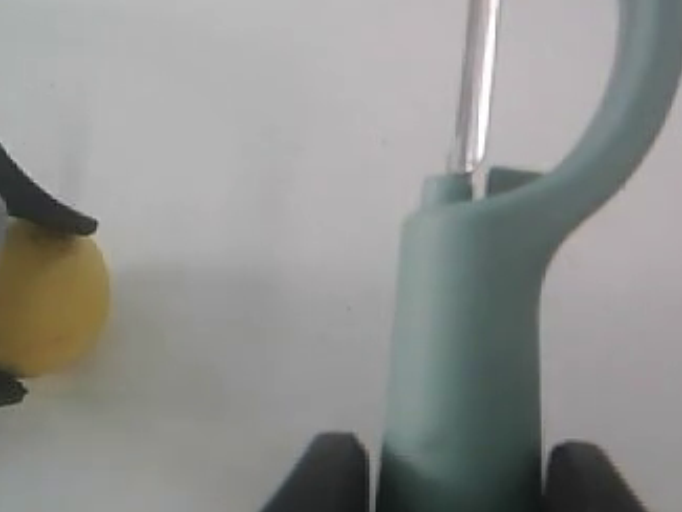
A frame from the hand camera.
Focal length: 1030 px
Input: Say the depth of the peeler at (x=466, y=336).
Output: 111 mm
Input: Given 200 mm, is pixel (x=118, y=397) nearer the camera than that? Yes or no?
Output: no
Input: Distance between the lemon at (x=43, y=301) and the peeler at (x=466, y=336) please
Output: 282 mm
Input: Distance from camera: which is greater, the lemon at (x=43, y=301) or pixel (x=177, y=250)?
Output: pixel (x=177, y=250)
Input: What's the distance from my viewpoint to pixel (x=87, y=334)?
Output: 390 mm
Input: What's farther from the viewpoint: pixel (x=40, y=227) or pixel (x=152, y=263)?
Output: pixel (x=152, y=263)
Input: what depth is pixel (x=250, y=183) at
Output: 467 mm
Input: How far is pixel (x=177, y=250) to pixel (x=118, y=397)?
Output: 70 mm
